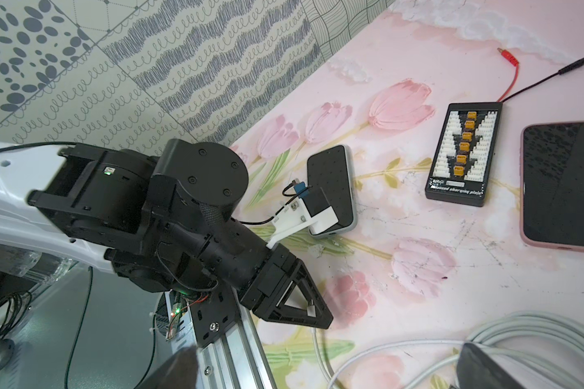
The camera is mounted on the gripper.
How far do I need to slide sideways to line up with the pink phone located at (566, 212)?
Right by 252 mm
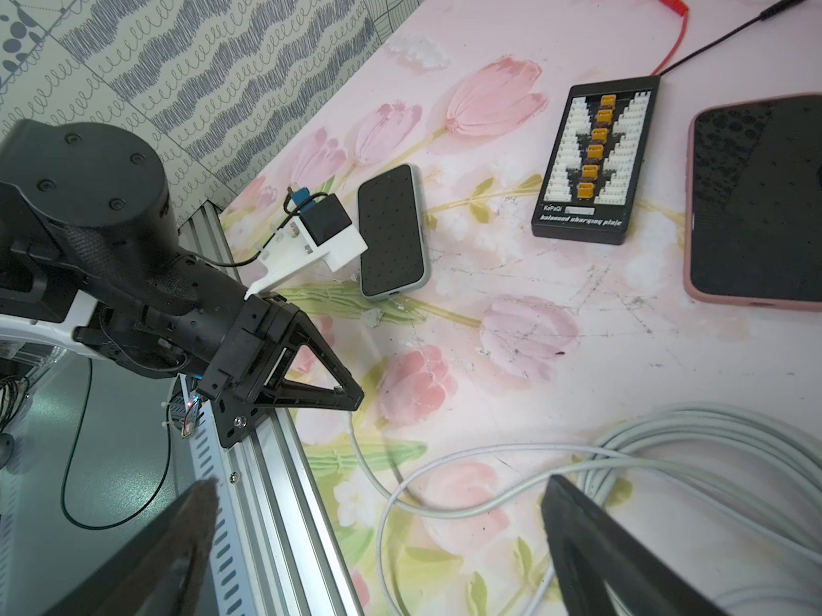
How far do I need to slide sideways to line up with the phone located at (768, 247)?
Right by 252 mm
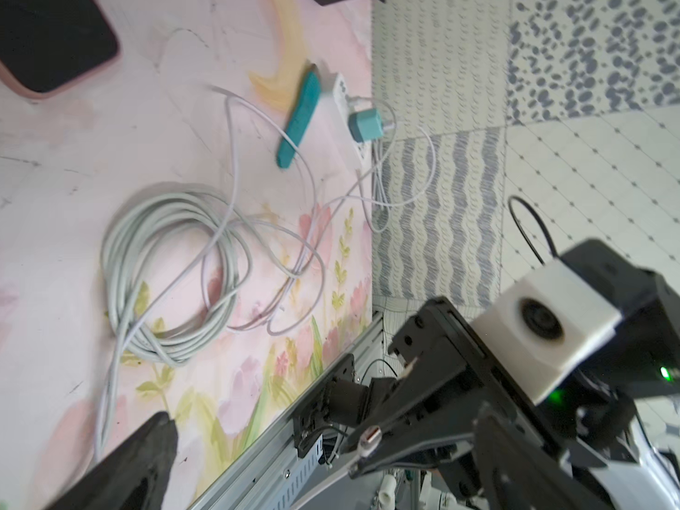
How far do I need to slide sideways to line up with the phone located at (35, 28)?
Left by 159 mm
